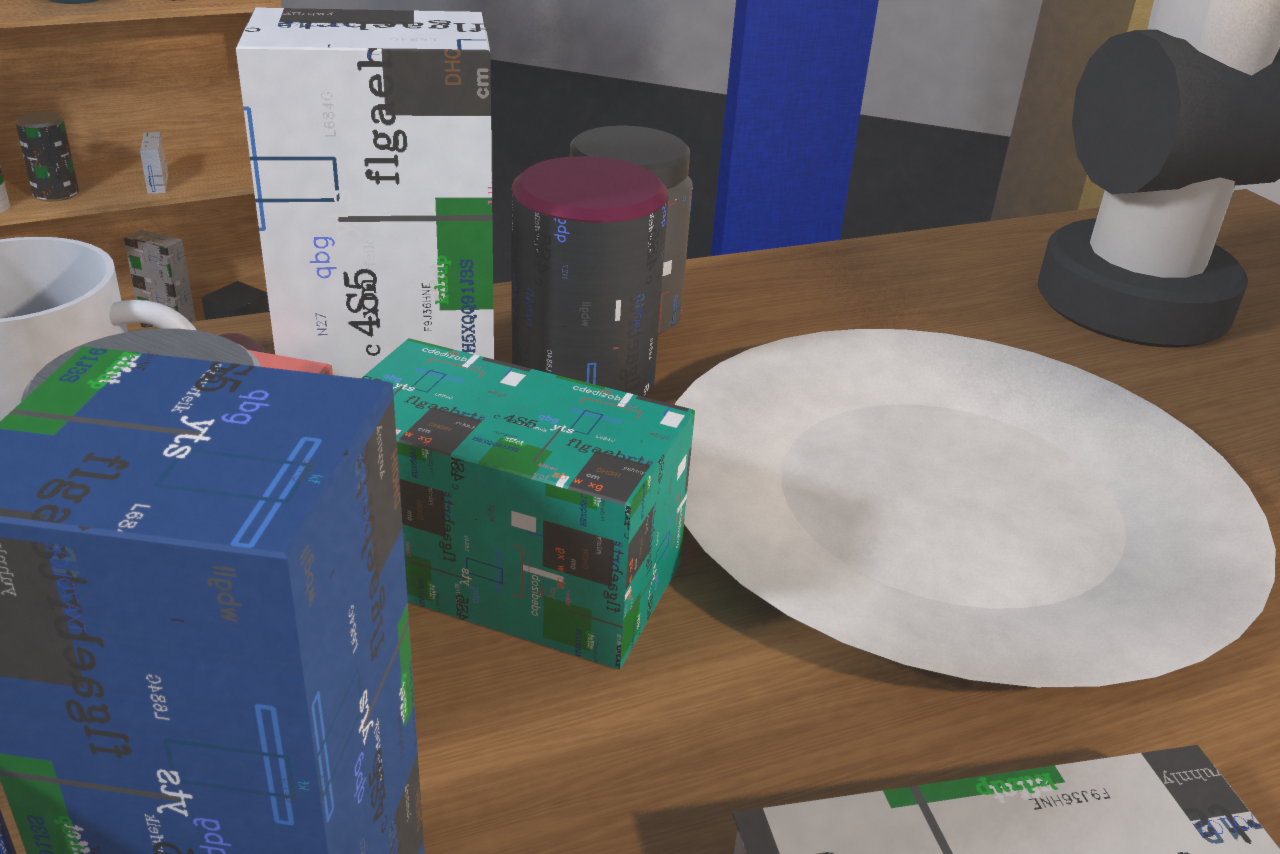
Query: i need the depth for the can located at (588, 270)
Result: approx. 535 mm
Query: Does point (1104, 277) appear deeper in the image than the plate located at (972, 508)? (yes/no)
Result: yes
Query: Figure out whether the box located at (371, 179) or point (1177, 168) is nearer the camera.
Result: the box located at (371, 179)
